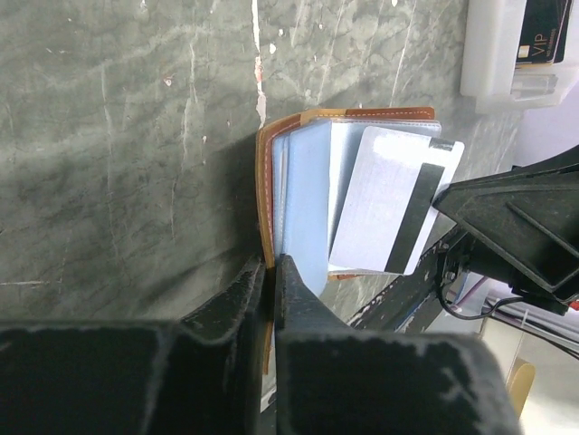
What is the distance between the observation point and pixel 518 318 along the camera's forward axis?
71.5 centimetres

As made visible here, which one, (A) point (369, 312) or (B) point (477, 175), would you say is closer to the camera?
(A) point (369, 312)

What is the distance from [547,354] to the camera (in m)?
0.863

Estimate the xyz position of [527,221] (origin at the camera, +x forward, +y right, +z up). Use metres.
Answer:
(0.189, 0.129, -0.001)

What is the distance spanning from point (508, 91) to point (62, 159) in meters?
0.334

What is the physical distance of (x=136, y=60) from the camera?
115mm

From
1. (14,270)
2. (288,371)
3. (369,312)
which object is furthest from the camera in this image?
(369,312)

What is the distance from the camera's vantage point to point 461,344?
33 mm

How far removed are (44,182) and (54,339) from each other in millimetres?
90

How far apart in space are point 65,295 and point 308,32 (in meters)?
0.152

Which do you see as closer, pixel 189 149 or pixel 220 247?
pixel 189 149

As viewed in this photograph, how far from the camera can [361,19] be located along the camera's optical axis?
0.645 ft

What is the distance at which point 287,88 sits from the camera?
0.168m

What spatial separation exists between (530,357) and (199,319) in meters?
1.042

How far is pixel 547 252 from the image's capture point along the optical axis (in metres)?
0.193

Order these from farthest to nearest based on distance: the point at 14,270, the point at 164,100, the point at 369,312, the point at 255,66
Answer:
1. the point at 369,312
2. the point at 255,66
3. the point at 164,100
4. the point at 14,270

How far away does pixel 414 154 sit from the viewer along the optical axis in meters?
0.180

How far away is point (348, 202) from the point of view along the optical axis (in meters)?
0.183

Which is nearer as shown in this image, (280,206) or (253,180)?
(280,206)

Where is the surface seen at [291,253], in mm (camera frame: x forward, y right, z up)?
(149, 1, -14)

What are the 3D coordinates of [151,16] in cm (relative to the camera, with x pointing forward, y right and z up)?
(11.5, -4.5, 6.6)

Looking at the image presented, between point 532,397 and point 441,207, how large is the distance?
0.988 meters
